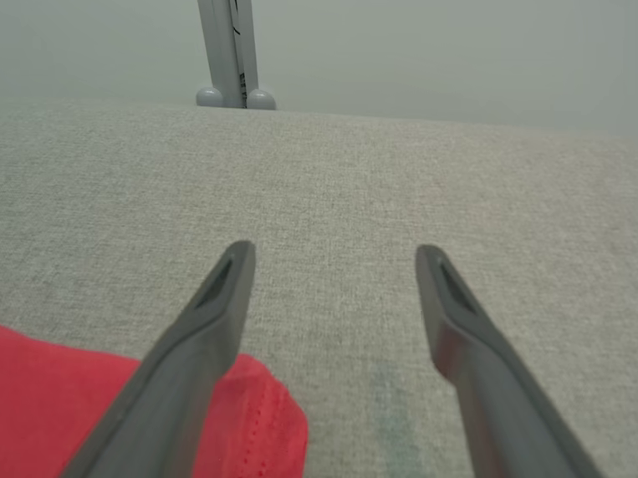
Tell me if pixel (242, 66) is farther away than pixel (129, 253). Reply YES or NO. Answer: YES
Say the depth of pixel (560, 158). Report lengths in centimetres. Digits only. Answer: 25.0
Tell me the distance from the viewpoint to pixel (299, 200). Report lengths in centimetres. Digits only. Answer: 20.3
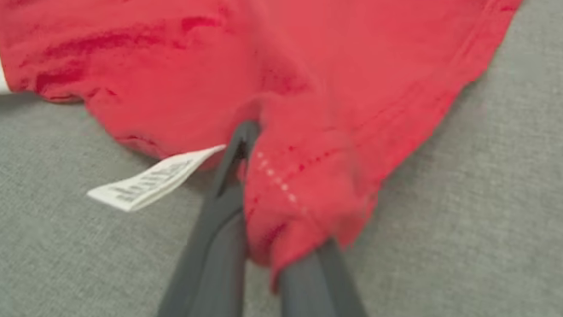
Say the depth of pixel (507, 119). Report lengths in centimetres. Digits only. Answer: 17.8
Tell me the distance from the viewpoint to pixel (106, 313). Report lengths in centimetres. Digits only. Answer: 15.8
